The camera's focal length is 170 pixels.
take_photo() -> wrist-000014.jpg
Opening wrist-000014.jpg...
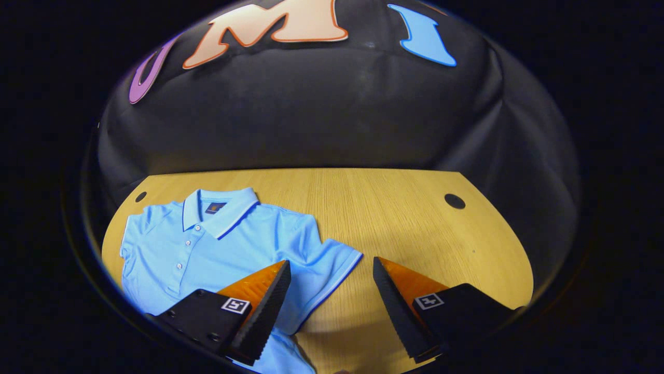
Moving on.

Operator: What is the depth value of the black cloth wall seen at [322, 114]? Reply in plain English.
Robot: The camera depth at the black cloth wall seen at [322, 114] is 29.3 cm.
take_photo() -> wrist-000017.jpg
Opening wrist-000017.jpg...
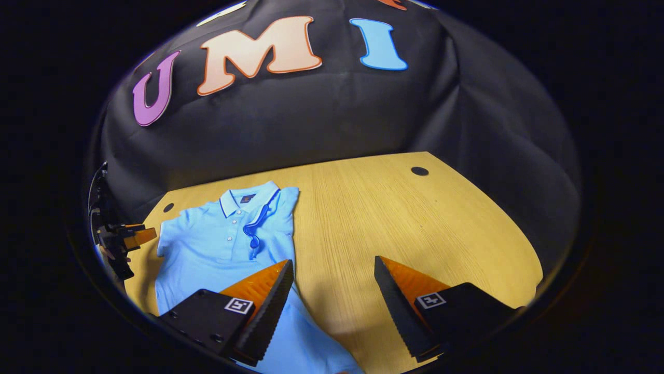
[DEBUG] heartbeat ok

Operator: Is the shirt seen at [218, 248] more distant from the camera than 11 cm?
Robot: Yes.
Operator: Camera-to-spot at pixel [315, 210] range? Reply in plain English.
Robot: The spot at pixel [315, 210] is at a depth of 33.9 cm.
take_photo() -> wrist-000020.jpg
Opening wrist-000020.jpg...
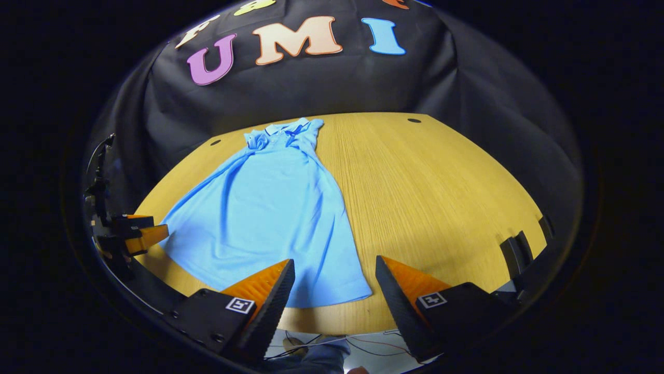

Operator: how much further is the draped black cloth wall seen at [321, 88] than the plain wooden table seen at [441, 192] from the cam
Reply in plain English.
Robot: The front-to-back separation from the plain wooden table seen at [441, 192] back to the draped black cloth wall seen at [321, 88] is 34.0 cm.
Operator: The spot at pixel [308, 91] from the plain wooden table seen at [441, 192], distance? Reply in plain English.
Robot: As the crow flies, the spot at pixel [308, 91] to the plain wooden table seen at [441, 192] is 65.3 cm.
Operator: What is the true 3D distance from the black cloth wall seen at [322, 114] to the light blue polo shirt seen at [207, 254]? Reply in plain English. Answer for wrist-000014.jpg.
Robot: Going straight from the black cloth wall seen at [322, 114] to the light blue polo shirt seen at [207, 254] covers 33.7 cm.
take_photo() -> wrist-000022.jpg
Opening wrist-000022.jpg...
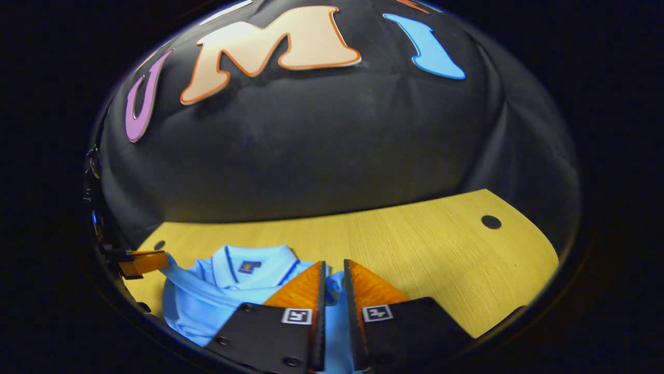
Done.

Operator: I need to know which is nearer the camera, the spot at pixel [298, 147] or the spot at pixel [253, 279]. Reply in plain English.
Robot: In this photo, of the spot at pixel [298, 147] and the spot at pixel [253, 279], the one closer to the camera is the spot at pixel [253, 279].
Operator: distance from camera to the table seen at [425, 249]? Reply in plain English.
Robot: From the lens, the table seen at [425, 249] is about 21.9 cm away.
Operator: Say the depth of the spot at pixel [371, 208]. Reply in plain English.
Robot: Measured from the camera, the spot at pixel [371, 208] is 34.9 cm away.
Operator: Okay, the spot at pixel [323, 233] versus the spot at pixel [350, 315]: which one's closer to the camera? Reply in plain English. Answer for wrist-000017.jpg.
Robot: Weighing the spot at pixel [323, 233] against the spot at pixel [350, 315] for camera distance, the nearer is the spot at pixel [350, 315].
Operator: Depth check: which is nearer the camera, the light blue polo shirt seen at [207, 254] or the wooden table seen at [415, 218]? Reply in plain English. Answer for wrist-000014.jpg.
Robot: Comparing the light blue polo shirt seen at [207, 254] with the wooden table seen at [415, 218], the nearer to the camera is the light blue polo shirt.
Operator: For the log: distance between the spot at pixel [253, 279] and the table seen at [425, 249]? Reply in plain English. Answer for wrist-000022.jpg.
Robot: Measured point to point, the spot at pixel [253, 279] and the table seen at [425, 249] are 27.4 cm apart.
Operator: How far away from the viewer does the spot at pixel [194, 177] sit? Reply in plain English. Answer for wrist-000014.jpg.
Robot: Measured from the camera, the spot at pixel [194, 177] is 33.6 cm away.
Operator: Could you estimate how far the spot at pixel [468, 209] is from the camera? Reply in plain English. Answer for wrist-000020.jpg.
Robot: The estimated depth of the spot at pixel [468, 209] from the camera is 19.0 cm.
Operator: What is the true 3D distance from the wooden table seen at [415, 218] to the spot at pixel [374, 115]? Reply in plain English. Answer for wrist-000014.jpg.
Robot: The actual distance between the wooden table seen at [415, 218] and the spot at pixel [374, 115] is close to 23.8 cm.
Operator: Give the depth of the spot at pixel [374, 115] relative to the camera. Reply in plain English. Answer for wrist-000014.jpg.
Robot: The spot at pixel [374, 115] appears at a camera distance of 30.1 cm.
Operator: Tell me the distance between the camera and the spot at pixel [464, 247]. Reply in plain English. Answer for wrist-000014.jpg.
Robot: Judging by eye, the spot at pixel [464, 247] is 19.1 cm from the camera.
